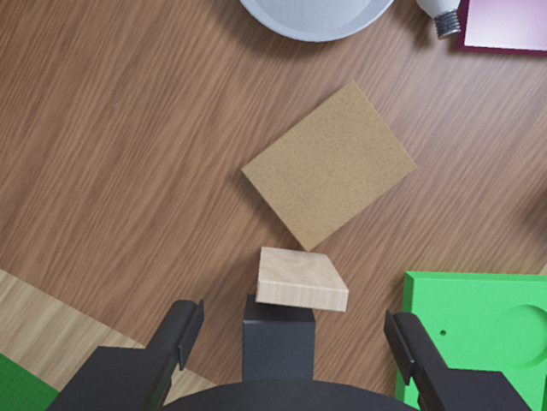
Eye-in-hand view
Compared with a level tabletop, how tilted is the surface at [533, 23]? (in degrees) 0
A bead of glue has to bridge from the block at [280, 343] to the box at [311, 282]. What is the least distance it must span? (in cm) 1.8
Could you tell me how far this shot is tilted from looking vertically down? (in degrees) 7
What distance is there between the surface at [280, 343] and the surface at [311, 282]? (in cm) 4.8
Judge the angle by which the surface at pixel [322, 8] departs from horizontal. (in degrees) 0
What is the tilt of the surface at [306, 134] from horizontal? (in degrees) 0
